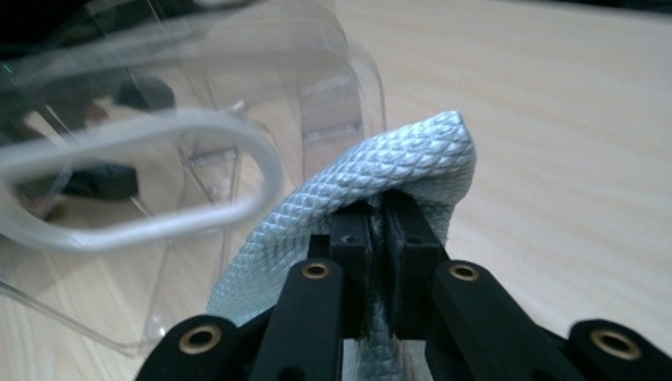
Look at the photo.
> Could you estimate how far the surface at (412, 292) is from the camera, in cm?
7.4
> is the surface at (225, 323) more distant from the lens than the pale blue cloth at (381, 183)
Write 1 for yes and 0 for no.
0
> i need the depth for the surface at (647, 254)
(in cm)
17.7
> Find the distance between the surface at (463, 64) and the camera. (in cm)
33.0
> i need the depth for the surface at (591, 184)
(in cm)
21.1
